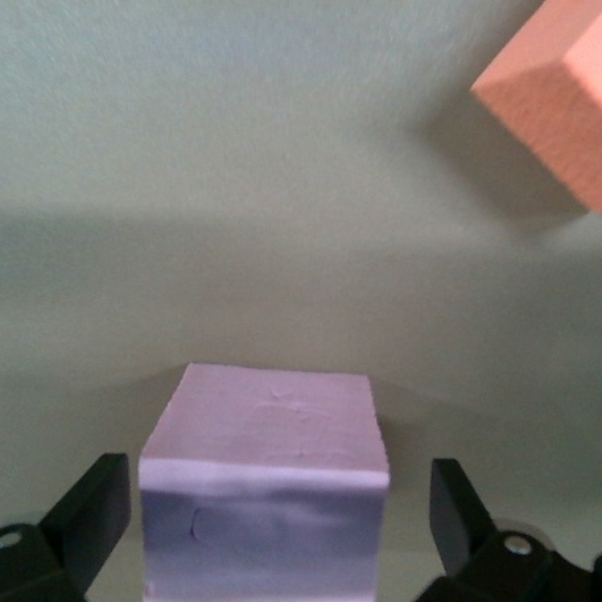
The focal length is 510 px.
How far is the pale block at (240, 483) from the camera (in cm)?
12.7
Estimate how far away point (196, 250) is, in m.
0.167
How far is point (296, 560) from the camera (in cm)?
13.2
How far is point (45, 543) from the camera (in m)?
0.104
